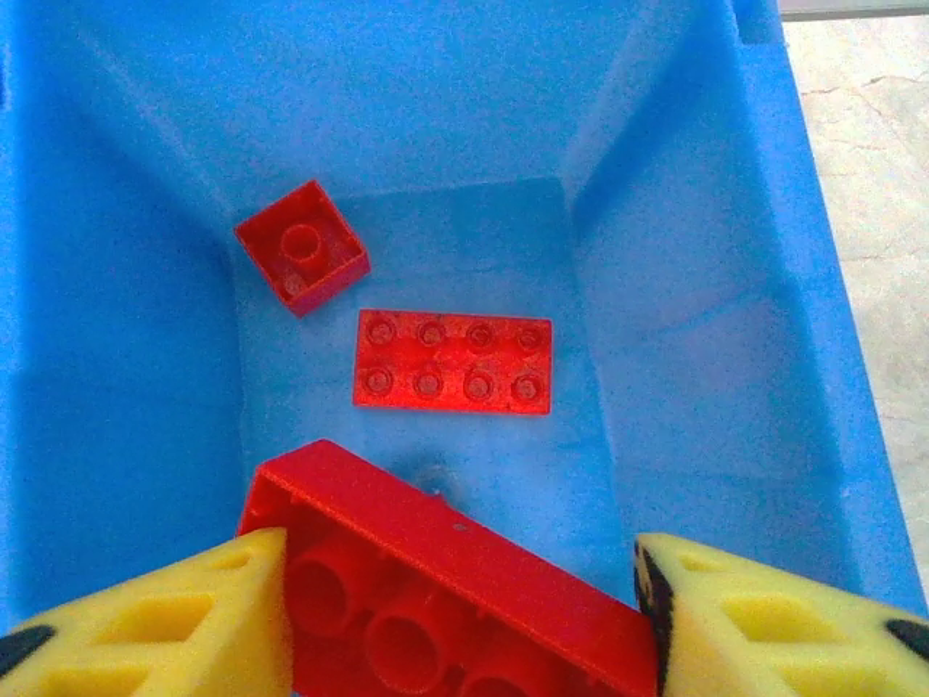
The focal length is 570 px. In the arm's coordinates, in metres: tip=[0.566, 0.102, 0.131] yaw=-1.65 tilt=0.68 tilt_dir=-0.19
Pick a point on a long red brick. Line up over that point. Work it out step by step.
Long red brick: pixel (452, 596)
Where the gripper would land: (466, 565)
Offset right in the image ≈ -0.003 m
Offset up in the image ≈ -0.003 m
Image right, in the arm's axes = (cos(yaw), sin(yaw)) = (cos(-1.65), sin(-1.65)) = (-0.079, -0.997)
Image up, in the arm's axes = (-sin(yaw), cos(yaw)) = (0.997, -0.079)
Move = offset right × image right + offset up × image up = -0.003 × (-0.079, -0.997) + (-0.003) × (0.997, -0.079) = (-0.003, 0.003) m
Target = tip + move = (0.566, 0.102) + (-0.003, 0.003) = (0.563, 0.105) m
Distance to move = √((-0.003)² + 0.003²) = 0.004 m
Lined up before the move (within 0.02 m)? 0.004 < 0.02, so yes
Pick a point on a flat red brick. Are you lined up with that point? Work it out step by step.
Flat red brick: pixel (453, 362)
Where the gripper would land: (466, 565)
Offset right in the image ≈ 0.005 m (measured in the arm's xy plane; from this camera angle, the point appears left of the landing spot)
Offset up in the image ≈ 0.051 m
Image right, in the arm's axes = (cos(yaw), sin(yaw)) = (cos(-1.65), sin(-1.65)) = (-0.079, -0.997)
Image up, in the arm's axes = (-sin(yaw), cos(yaw)) = (0.997, -0.079)
Move = offset right × image right + offset up × image up = 0.005 × (-0.079, -0.997) + 0.051 × (0.997, -0.079) = (0.050, -0.009) m
Target = tip + move = (0.566, 0.102) + (0.050, -0.009) = (0.616, 0.093) m
Distance to move = √(0.050² + (-0.009)²) = 0.051 m
Lined up (within 0.02 m)? 0.051 ≥ 0.02, so no
